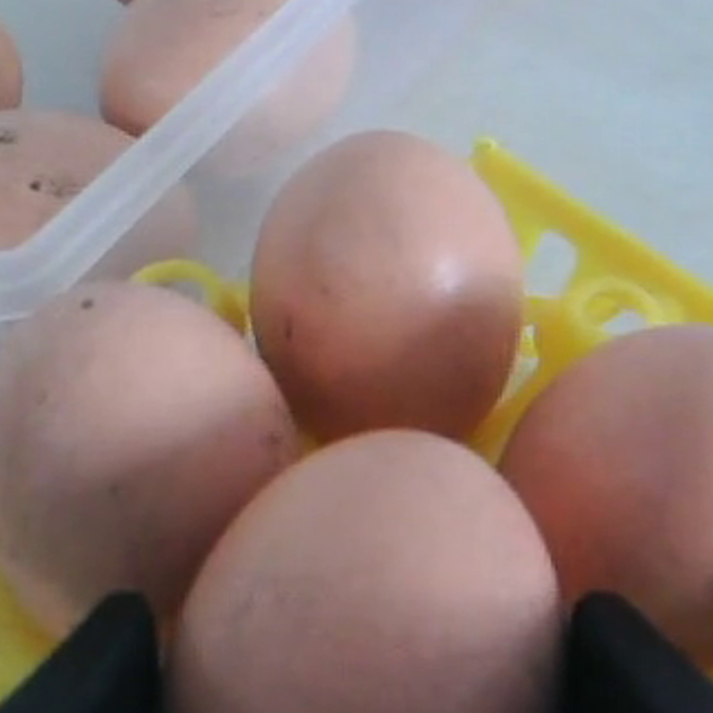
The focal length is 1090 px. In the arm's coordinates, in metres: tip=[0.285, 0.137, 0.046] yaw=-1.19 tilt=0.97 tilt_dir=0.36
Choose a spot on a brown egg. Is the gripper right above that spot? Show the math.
Brown egg: pixel (367, 651)
Going straight down, the gripper lands at: (363, 674)
Offset right in the image ≈ -0.001 m
Offset up in the image ≈ -0.008 m (as if seen from straight overhead; perspective puts the point's pixel above the landing spot)
Image right, in the arm's axes = (cos(yaw), sin(yaw)) = (cos(-1.19), sin(-1.19)) = (0.372, -0.928)
Image up, in the arm's axes = (-sin(yaw), cos(yaw)) = (0.928, 0.372)
Move = offset right · image right + offset up · image up = -0.001 · (0.372, -0.928) + (-0.008) · (0.928, 0.372) = (-0.008, -0.002) m
Target = tip + move = (0.285, 0.137) + (-0.008, -0.002) = (0.277, 0.135) m
Length of the move = √((-0.008)² + (-0.002)²) = 0.008 m
Lined up (within 0.02 m)? 0.008 < 0.02, so yes
